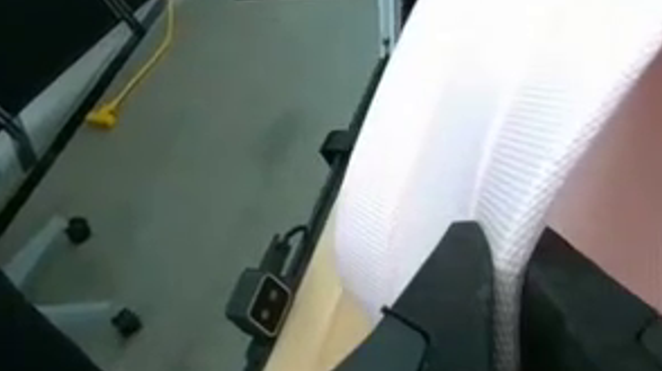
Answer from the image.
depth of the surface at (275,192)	202 cm
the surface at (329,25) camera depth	238 cm
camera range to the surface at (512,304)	9 cm
